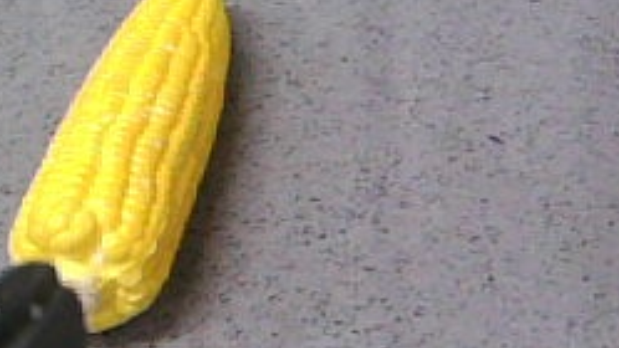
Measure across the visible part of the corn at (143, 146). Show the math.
Actual size ≈ 4.6 cm
Edges: (71, 110), (200, 174)
Size in the image = √((200 - 71)² + (174 - 110)²) = 144 px
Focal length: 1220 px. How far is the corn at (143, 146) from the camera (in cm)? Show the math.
Depth = focal length · actual size / size in the image = 1220 · 4.6 / 144 = 39.0 cm
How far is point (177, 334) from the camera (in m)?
0.38
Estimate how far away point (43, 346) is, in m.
0.10
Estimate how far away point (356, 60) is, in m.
0.49
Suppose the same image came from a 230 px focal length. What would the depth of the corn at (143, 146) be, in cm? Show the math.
Depth = focal length · actual size / size in the image = 230 · 4.6 / 144 = 7.3 cm
